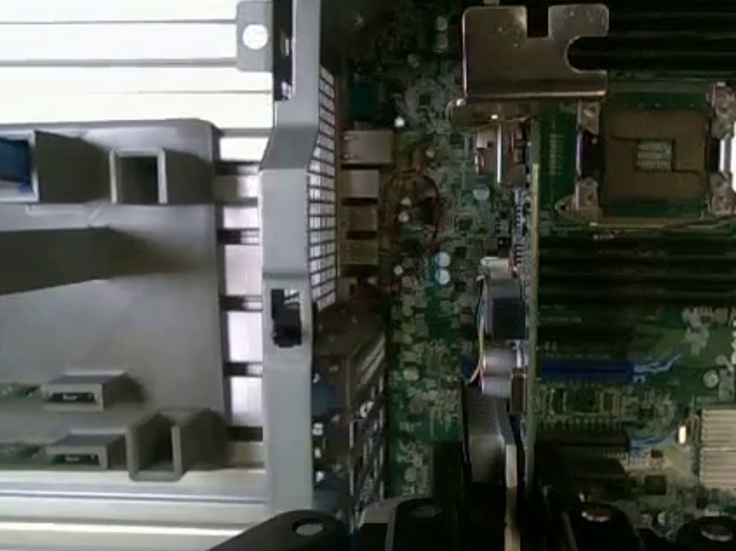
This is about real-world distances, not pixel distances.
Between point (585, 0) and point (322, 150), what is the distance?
16.2 centimetres

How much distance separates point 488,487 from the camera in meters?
0.135

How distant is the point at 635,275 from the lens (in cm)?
35.3

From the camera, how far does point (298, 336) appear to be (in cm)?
23.2

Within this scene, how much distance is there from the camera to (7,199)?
1.289 feet

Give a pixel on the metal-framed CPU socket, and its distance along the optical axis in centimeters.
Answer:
(653, 152), 34.7 centimeters

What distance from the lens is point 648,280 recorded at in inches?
13.85

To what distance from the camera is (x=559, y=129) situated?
35.5 centimetres

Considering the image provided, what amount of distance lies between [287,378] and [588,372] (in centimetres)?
19.4

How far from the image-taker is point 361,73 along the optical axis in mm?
367

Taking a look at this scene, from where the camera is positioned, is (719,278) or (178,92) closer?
(719,278)

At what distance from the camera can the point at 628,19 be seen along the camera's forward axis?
1.129 ft

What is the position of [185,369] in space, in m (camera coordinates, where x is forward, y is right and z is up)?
(0.416, -0.106, -0.055)

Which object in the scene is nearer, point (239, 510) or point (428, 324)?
point (428, 324)

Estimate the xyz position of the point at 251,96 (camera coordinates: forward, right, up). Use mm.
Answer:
(404, -66, 103)

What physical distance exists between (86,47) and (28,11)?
1.61 inches

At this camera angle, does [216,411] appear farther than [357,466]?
Yes

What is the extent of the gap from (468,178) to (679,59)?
12.6 centimetres
